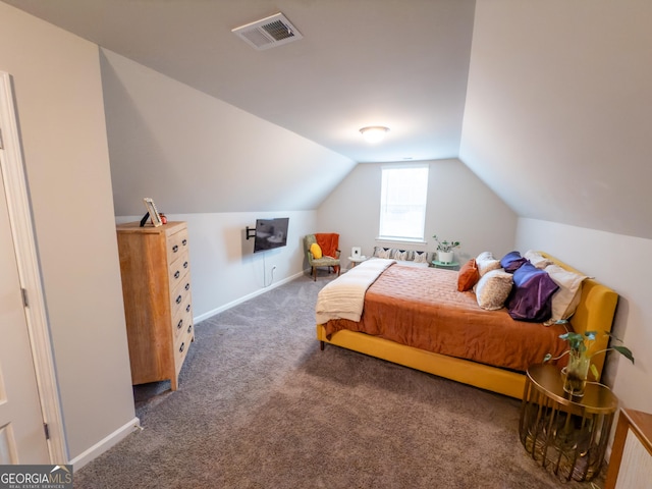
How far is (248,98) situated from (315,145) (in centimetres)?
162

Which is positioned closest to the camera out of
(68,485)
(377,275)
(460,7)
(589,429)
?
(460,7)

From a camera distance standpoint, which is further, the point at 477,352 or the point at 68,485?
the point at 477,352

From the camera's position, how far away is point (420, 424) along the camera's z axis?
6.09ft

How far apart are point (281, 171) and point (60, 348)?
9.63 ft

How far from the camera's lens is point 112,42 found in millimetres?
1482

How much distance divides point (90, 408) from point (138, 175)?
5.93ft

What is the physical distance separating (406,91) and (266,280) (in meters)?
3.58

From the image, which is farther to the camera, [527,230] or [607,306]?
[527,230]

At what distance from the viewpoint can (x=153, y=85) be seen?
1.85m

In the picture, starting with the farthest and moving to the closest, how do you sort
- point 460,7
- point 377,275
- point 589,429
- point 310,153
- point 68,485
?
point 310,153, point 377,275, point 589,429, point 68,485, point 460,7

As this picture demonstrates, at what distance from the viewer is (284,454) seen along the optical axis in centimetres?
161

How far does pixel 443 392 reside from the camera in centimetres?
217

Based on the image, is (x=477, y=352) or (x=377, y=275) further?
(x=377, y=275)

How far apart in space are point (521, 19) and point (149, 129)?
2.43m

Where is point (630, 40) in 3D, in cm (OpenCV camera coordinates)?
(91, -61, 77)

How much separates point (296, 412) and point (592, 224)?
2.73 metres

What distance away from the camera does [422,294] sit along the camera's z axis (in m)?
2.57

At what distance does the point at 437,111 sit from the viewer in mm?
2471

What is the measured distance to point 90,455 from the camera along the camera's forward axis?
156cm

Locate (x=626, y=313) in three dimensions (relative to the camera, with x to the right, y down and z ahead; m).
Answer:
(1.85, 0.42, 1.59)

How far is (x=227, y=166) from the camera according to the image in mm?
2951

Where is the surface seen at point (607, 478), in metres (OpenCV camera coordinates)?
(1.18, 0.98, 1.08)
